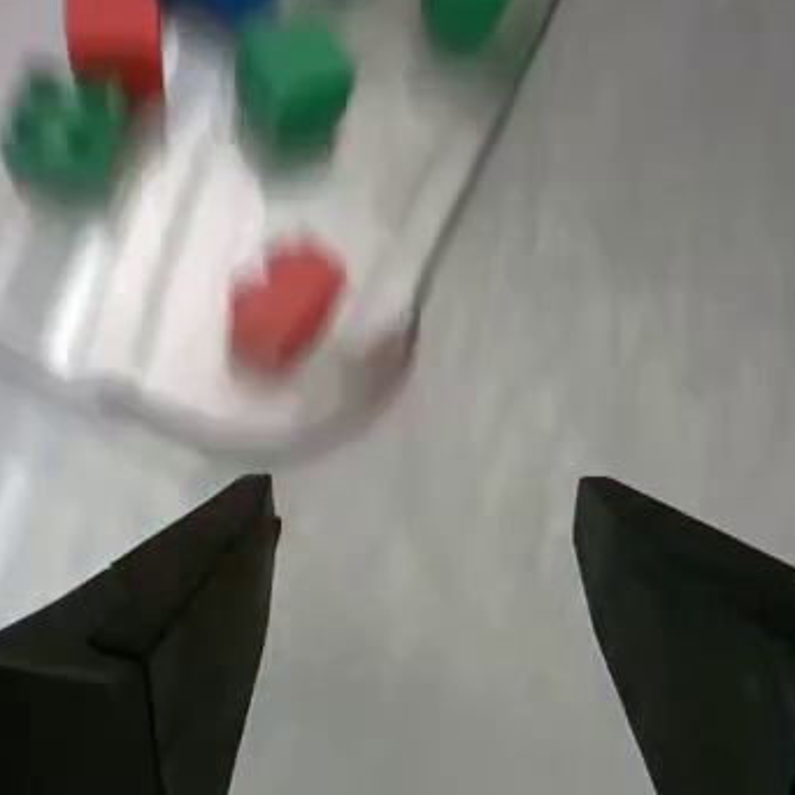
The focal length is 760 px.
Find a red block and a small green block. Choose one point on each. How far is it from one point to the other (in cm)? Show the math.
Red block: at (112, 15), depth ≈ 24.5 cm
Small green block: at (66, 117), depth ≈ 24.3 cm
Offset across the image ≈ 3.7 cm
Depth offset = 24.5 − 24.3 = 0.2 cm
Distance = √(offset across the image² + depth offset²) = √(3.7² + 0.2²) = 3.7 cm
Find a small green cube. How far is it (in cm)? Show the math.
Location: (294, 66)
Opposite edges: (296, 19), (296, 149)
Apparent size = 149 − 19 = 130 px
True size ≈ 4.2 cm
Distance from the camera = focal length × true size / apparent size = 760 × 4.2 / 130 = 24.6 cm
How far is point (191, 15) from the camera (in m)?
0.287
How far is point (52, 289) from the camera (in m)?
0.248
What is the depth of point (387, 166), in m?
0.286
